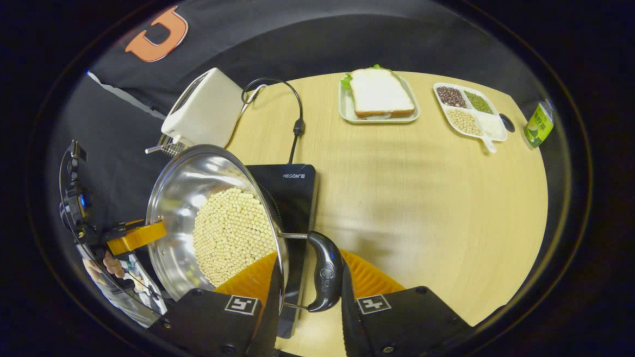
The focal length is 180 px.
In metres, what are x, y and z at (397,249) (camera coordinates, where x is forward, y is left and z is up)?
(0.215, -0.116, -0.112)

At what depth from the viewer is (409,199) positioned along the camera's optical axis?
9.31 inches

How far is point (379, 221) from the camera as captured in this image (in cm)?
23.8

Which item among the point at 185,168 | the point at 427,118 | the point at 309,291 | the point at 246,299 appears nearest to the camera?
the point at 246,299

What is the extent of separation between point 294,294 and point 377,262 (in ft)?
0.420

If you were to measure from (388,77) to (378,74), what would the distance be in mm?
23

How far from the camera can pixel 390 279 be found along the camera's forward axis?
0.086 metres

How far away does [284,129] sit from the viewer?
353 millimetres

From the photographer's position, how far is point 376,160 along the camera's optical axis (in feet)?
0.899

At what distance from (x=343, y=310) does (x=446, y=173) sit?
0.269m

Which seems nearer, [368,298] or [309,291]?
[368,298]

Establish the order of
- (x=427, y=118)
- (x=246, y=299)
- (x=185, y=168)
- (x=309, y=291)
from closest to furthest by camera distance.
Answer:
(x=246, y=299) < (x=185, y=168) < (x=309, y=291) < (x=427, y=118)

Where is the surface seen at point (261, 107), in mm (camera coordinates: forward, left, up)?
(413, 145, 214)

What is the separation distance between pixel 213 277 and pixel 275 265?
175 mm

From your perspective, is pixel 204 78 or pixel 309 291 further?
pixel 204 78

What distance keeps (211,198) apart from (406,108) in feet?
1.173

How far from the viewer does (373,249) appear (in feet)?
0.739

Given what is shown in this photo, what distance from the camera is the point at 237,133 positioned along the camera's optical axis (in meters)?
0.399

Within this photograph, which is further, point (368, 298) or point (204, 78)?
point (204, 78)

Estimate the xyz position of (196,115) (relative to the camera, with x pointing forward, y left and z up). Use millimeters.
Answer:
(280, 248, 154)

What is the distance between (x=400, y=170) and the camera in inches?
10.08

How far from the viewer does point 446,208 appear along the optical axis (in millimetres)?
211

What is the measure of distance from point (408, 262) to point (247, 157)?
1.216ft
